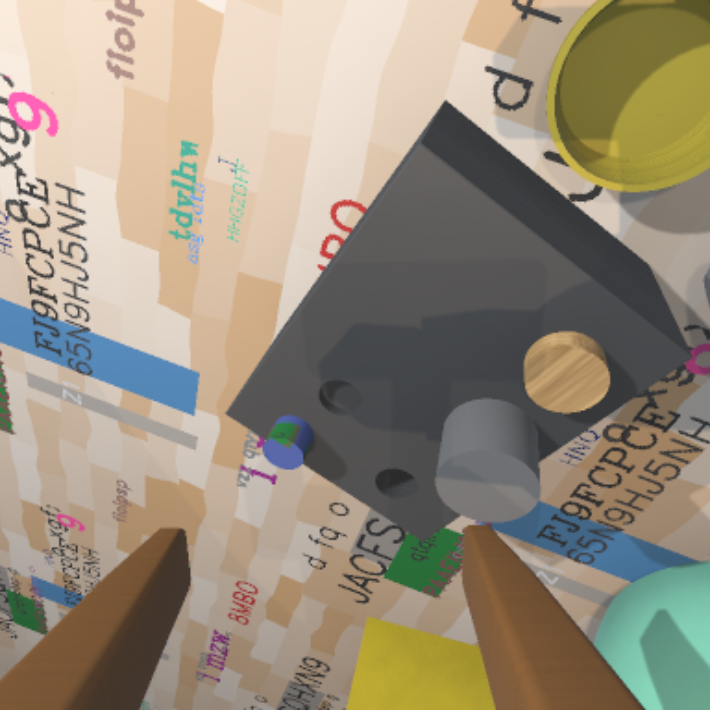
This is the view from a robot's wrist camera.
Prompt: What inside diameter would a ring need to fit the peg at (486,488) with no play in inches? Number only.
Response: 1.4

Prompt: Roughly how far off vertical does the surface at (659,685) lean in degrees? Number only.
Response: 3

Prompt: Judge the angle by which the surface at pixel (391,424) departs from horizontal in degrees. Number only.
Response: 0

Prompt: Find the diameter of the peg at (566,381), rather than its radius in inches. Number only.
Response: 1.1

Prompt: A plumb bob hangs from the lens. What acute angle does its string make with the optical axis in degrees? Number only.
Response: 37

